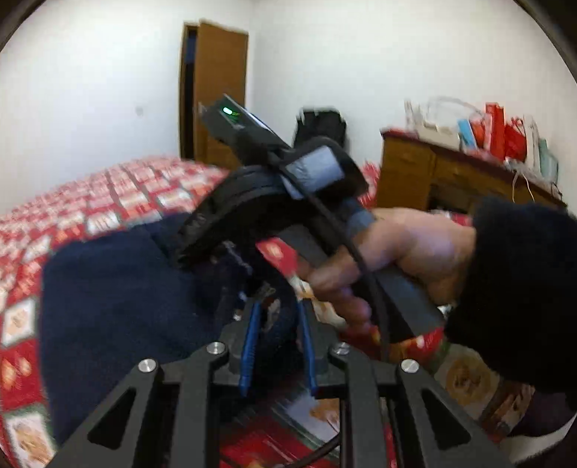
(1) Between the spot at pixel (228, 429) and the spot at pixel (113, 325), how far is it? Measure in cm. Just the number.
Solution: 12.2
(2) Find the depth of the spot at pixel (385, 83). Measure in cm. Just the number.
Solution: 125.3
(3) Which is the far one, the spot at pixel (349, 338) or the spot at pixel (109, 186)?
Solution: spot at pixel (109, 186)
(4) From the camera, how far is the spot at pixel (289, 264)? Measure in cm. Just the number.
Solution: 26.2
